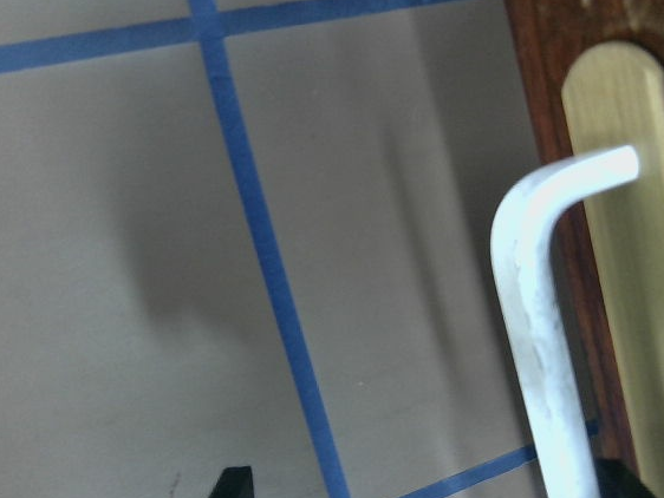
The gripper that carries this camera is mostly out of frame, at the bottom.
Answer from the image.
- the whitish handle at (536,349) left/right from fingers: Right 0.027 meters.
